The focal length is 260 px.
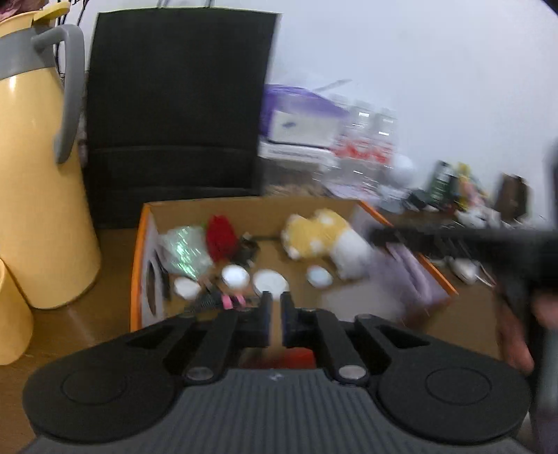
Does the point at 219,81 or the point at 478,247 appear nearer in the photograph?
the point at 478,247

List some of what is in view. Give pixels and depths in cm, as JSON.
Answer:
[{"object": "yellow-and-white plush toy", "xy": [320, 238], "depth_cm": 34.9}, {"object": "box", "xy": [139, 251], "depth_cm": 22.5}, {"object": "green shiny packet", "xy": [185, 251], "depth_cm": 27.6}]

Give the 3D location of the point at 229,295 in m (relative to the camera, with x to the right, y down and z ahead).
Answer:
(-0.052, 0.067, 0.271)

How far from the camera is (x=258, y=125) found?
335 millimetres

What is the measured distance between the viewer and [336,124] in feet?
1.060

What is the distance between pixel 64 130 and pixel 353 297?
0.330 m

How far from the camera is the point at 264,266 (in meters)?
0.342

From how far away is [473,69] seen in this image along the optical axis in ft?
1.527

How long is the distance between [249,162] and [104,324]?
28.7 centimetres

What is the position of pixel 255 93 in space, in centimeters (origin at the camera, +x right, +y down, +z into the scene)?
(-2.9, -18.5, 31.0)

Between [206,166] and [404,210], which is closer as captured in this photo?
[206,166]

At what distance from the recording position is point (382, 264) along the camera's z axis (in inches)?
11.73

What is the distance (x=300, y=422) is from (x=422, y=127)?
0.686 metres

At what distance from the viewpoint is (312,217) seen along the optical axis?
392 mm

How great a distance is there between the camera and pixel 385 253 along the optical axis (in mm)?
299

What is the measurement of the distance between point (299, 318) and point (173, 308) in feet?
0.666

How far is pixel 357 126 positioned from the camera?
0.471m

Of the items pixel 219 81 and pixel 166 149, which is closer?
pixel 219 81
